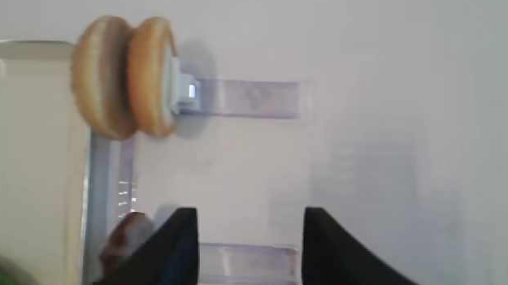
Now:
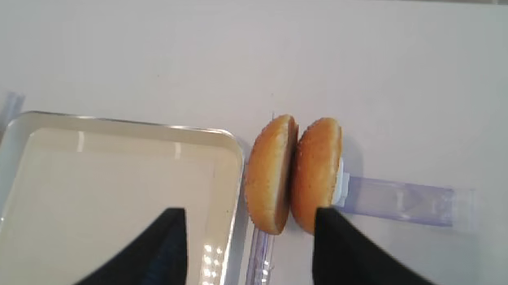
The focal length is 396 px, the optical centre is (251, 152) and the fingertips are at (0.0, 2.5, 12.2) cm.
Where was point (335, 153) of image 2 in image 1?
[157, 51]
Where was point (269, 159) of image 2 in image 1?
[84, 61]
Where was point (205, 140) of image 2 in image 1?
[41, 54]
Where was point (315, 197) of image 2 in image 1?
[143, 97]
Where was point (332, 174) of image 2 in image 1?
[155, 73]
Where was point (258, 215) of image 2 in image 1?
[91, 121]
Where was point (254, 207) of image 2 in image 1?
[85, 113]
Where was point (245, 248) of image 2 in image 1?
[111, 162]
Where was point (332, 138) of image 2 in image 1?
[152, 37]
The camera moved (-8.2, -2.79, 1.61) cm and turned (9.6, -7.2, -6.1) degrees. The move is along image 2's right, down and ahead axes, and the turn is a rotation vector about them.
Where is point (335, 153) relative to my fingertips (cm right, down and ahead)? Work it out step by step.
In image 1: (157, 51)
Lens distortion: small
Corrected for the turn = (157, 51) rotated by (-9.6, 7.2, 6.1) degrees = (217, 114)
Shift in x = 217 − 335 = -118 px
Pixels from centre = 217 − 251 = -34 px
Depth = (focal length × move right − pixels from centre × move ahead) ÷ shift = (396 × (-8.2) − (-34) × 1.61) ÷ (-118) = (-3247.2 − (-54.74)) ÷ (-118) = -3192.46 ÷ (-118) = 27.1 cm
Right of the camera = (x − centre x) × depth ÷ focal length = (335 − 251) × 27.1 ÷ 396 = 5.7 cm
Down from the camera = (y − centre y) × depth ÷ focal length = (153 − 152) × 27.1 ÷ 396 = 0.1 cm
Offset = (right, down, depth) − fingertips = (5.7, 0.1, 27.1) − (0.0, 2.5, 12.2) = (5.7, -2.4, 14.9) cm
Would the fingertips close on that exact spot? no
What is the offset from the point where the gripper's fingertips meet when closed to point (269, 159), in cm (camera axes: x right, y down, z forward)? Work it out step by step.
In image 1: (84, 61)
Lens distortion: small
Corrected for the turn = (84, 61) rotated by (-9.6, 7.2, 6.1) degrees = (150, 118)
Shift in x = 150 − 269 = -119 px
Pixels from centre = 150 − 251 = -101 px
Depth = (focal length × move right − pixels from centre × move ahead) ÷ shift = (396 × (-8.2) − (-101) × 1.61) ÷ (-119) = (-3247.2 − (-162.61)) ÷ (-119) = -3084.59 ÷ (-119) = 25.9 cm
Right of the camera = (x − centre x) × depth ÷ focal length = (269 − 251) × 25.9 ÷ 396 = 1.2 cm
Down from the camera = (y − centre y) × depth ÷ focal length = (159 − 152) × 25.9 ÷ 396 = 0.5 cm
Offset = (right, down, depth) − fingertips = (1.2, 0.5, 25.9) − (0.0, 2.5, 12.2) = (1.2, -2.0, 13.7) cm
Would the fingertips close on that exact spot? no
